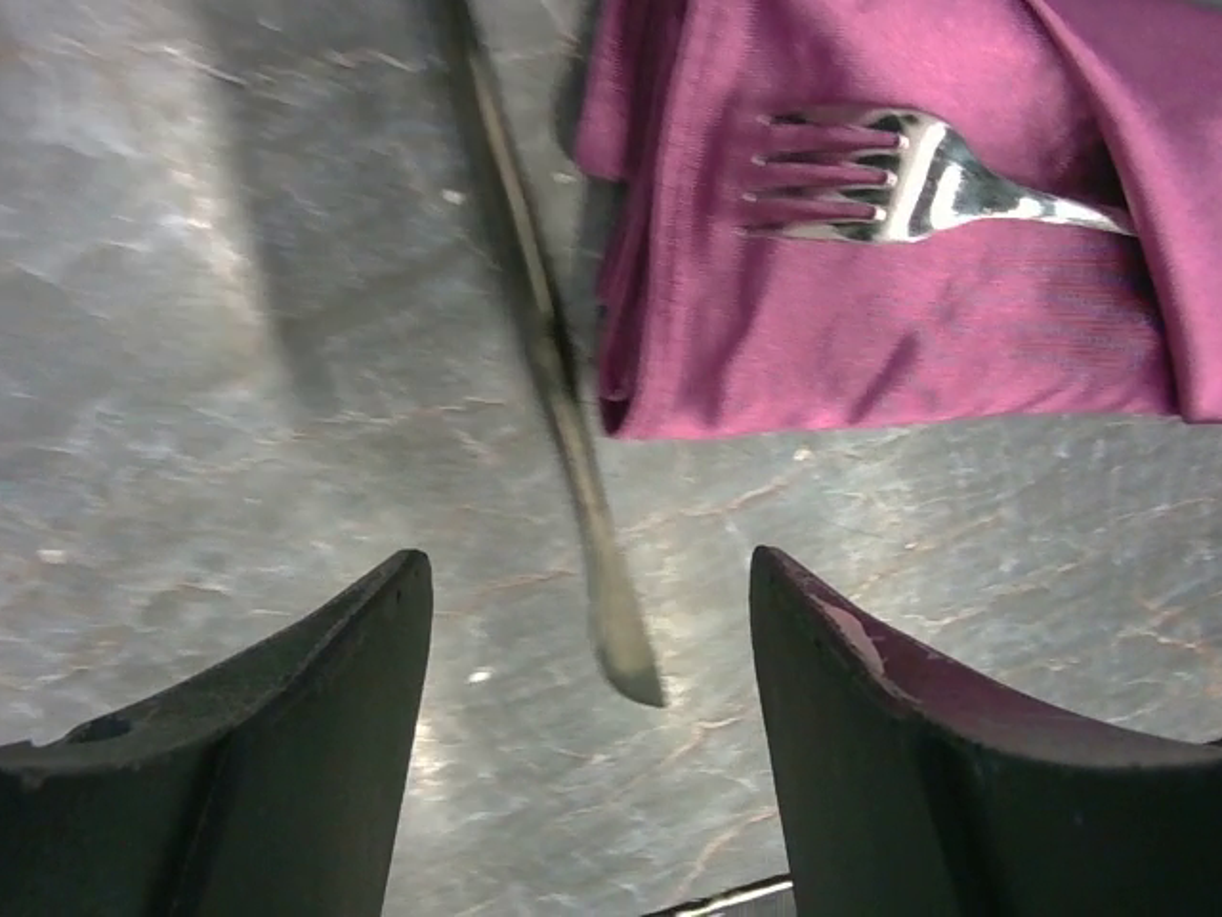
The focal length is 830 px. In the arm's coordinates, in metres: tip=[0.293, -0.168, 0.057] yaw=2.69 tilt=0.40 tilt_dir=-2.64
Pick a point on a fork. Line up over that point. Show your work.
Fork: at (930, 190)
Spot straight below the gripper: (537, 434)
Offset right in the image ≈ 0.081 m
Offset up in the image ≈ 0.053 m
Image right, in the arm's axes = (cos(yaw), sin(yaw)) = (cos(2.69), sin(2.69)) = (-0.900, 0.436)
Image up, in the arm's axes = (-sin(yaw), cos(yaw)) = (-0.436, -0.900)
Move = offset right × image right + offset up × image up = 0.081 × (-0.900, 0.436) + 0.053 × (-0.436, -0.900) = (-0.096, -0.012) m
New position = tip + move = (0.293, -0.168) + (-0.096, -0.012) = (0.197, -0.180) m
Distance to move = √((-0.096)² + (-0.012)²) = 0.097 m
Lined up to begin with (within 0.02 m)? 0.097 ≥ 0.02, so no
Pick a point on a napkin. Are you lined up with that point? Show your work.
Napkin: at (1171, 109)
Spot straight below the gripper: (537, 434)
Offset right in the image ≈ 0.127 m
Offset up in the image ≈ 0.068 m
Image right, in the arm's axes = (cos(yaw), sin(yaw)) = (cos(2.69), sin(2.69)) = (-0.900, 0.436)
Image up, in the arm's axes = (-sin(yaw), cos(yaw)) = (-0.436, -0.900)
Move = offset right × image right + offset up × image up = 0.127 × (-0.900, 0.436) + 0.068 × (-0.436, -0.900) = (-0.144, -0.006) m
New position = tip + move = (0.293, -0.168) + (-0.144, -0.006) = (0.149, -0.174) m
Distance to move = √((-0.144)² + (-0.006)²) = 0.144 m
Lined up (within 0.02 m)? 0.144 ≥ 0.02, so no
